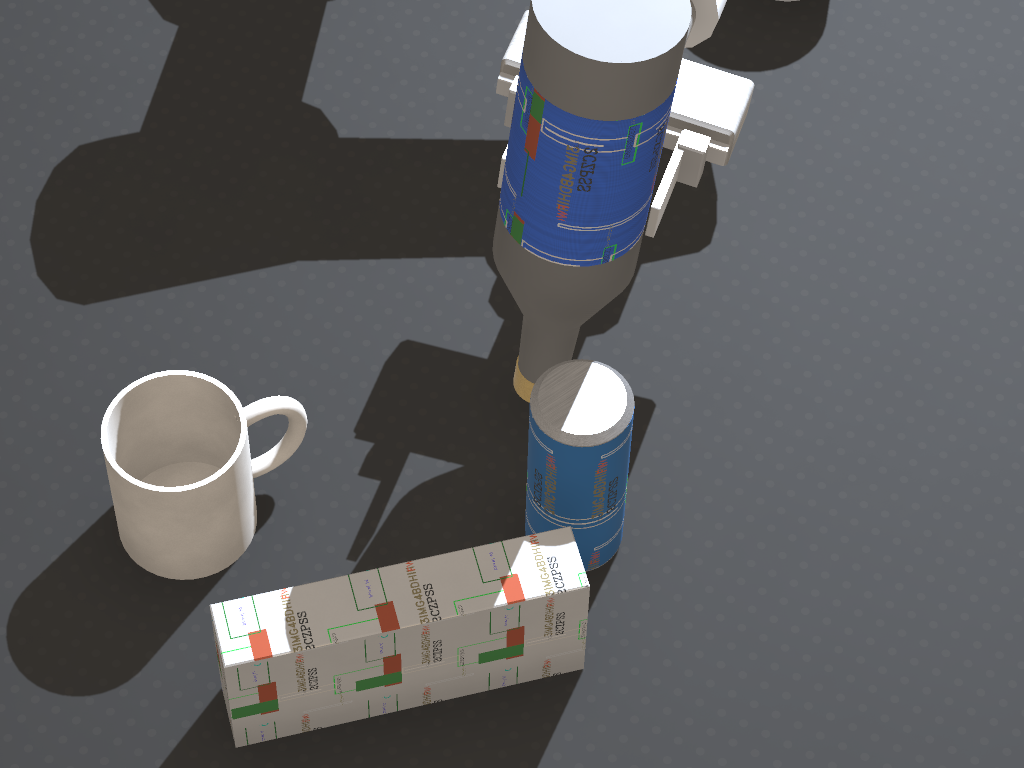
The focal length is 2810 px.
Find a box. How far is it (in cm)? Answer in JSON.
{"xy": [401, 635], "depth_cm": 140.4}
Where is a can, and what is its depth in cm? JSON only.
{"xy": [580, 456], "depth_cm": 141.7}
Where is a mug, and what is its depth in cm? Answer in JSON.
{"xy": [182, 450], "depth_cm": 154.0}
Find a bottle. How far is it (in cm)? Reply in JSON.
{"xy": [582, 162], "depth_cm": 135.7}
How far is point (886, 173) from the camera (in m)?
1.676
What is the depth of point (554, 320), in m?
1.471
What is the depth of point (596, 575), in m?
1.518
